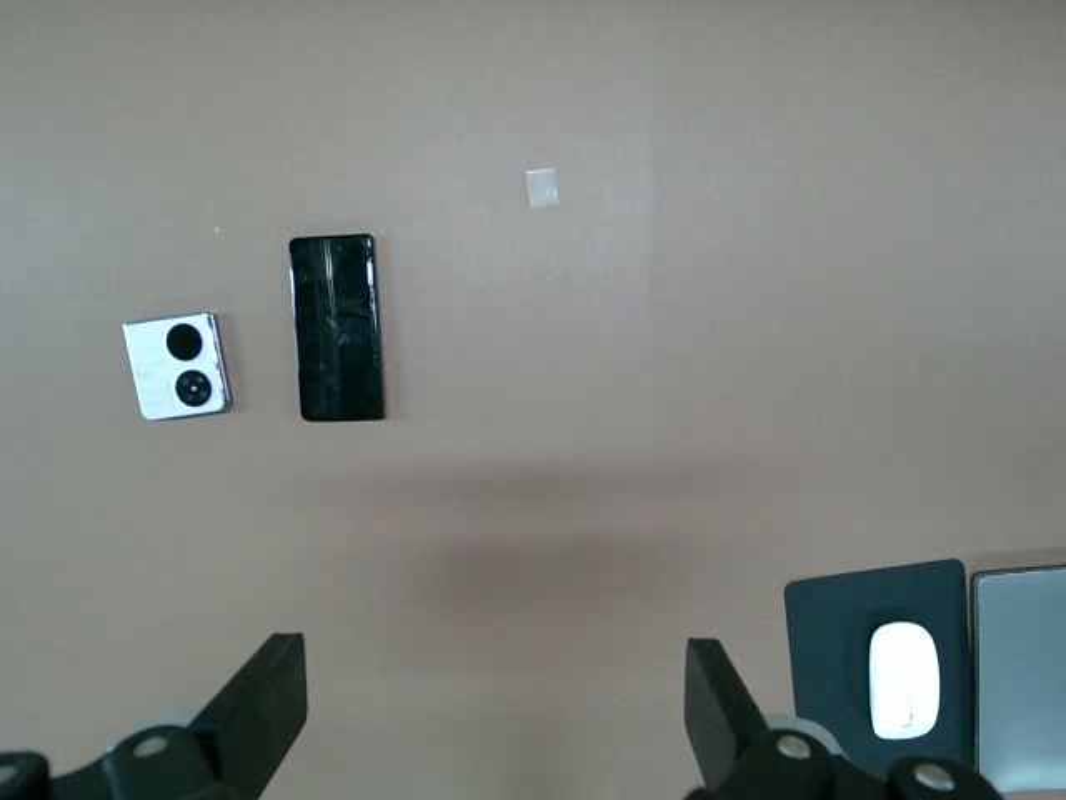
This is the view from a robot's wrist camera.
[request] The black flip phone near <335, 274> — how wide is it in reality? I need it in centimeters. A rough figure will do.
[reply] ~7 centimeters
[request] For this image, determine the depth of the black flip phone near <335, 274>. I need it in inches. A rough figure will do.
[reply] ~21 inches
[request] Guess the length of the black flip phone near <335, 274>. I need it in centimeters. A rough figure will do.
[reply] ~16 centimeters
